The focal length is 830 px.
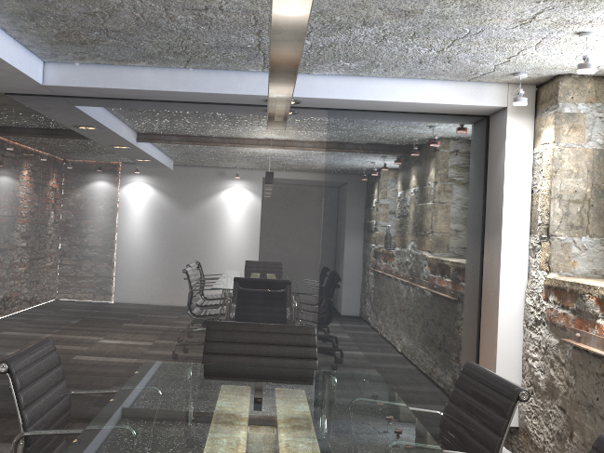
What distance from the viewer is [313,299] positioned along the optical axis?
17.0 feet

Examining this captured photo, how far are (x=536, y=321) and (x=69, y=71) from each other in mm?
2985

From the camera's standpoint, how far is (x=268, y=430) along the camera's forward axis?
220cm

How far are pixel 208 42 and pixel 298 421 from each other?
2302 millimetres

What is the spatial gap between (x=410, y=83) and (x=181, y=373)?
8.28 ft

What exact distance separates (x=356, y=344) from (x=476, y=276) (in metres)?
0.85

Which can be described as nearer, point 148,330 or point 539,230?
point 539,230

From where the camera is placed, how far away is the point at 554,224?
4497 millimetres

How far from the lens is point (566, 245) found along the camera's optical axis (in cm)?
451

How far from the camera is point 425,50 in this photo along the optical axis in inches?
160

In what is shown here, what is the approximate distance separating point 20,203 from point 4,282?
508 mm

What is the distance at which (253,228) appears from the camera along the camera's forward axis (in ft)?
16.9

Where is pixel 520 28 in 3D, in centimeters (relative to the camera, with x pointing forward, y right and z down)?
(358, 93, -85)

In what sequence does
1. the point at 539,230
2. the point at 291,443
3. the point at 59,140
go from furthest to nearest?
1. the point at 59,140
2. the point at 539,230
3. the point at 291,443

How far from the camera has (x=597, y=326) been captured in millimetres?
3767

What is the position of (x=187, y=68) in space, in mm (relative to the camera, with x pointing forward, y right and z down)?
(4729, -663, -917)

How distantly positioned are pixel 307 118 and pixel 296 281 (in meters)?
1.02

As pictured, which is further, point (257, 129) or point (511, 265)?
point (257, 129)

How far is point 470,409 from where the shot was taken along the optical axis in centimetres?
260

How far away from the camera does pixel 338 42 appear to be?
12.9 ft

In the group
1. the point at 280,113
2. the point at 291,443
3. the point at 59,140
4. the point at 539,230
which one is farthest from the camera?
the point at 59,140

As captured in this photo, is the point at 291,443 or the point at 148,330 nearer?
the point at 291,443

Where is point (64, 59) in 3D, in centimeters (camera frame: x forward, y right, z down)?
(460, -135, -96)
